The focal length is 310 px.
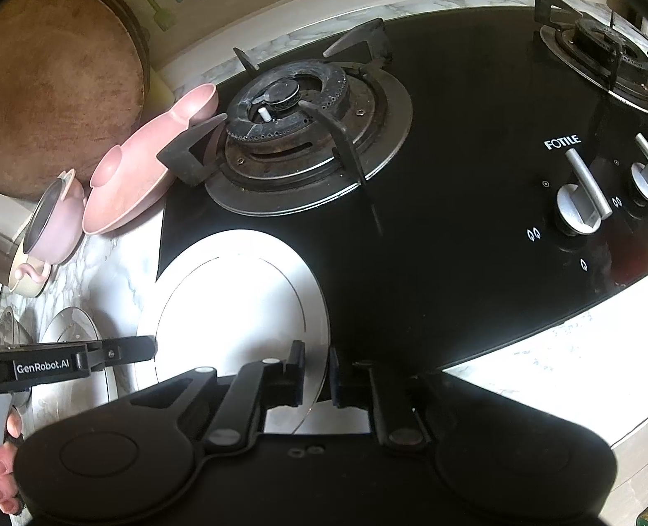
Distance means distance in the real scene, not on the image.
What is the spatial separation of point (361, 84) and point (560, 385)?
0.279 m

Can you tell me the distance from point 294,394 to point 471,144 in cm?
20.6

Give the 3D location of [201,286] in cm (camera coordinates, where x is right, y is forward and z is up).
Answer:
(-8.4, 20.1, -1.6)

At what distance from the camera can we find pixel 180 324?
19.5 cm

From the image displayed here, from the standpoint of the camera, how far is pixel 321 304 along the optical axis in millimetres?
165

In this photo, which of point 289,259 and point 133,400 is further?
point 289,259

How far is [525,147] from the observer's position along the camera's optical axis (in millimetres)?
184

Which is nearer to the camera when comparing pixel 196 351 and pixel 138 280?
pixel 196 351

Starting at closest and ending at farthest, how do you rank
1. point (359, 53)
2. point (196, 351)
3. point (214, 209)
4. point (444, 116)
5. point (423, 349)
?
point (423, 349) → point (196, 351) → point (444, 116) → point (214, 209) → point (359, 53)

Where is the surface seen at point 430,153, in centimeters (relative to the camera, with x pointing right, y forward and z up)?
(7.8, 20.7, 8.1)

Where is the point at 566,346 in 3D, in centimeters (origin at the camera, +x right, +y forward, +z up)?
(14.0, 13.2, -4.6)

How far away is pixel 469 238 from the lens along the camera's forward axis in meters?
0.174

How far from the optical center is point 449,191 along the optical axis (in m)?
0.190

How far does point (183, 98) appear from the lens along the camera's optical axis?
0.311 meters

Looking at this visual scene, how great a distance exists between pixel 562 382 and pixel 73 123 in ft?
1.907

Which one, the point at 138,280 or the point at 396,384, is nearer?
the point at 396,384

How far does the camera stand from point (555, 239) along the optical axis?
15.4 centimetres

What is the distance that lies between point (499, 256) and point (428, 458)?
14.9 centimetres

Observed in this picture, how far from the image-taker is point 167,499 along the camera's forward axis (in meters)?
0.034

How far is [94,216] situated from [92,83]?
0.181 metres

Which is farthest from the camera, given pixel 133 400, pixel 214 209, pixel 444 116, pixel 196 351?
pixel 214 209

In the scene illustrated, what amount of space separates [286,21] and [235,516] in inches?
21.17

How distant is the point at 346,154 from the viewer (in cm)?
18.4
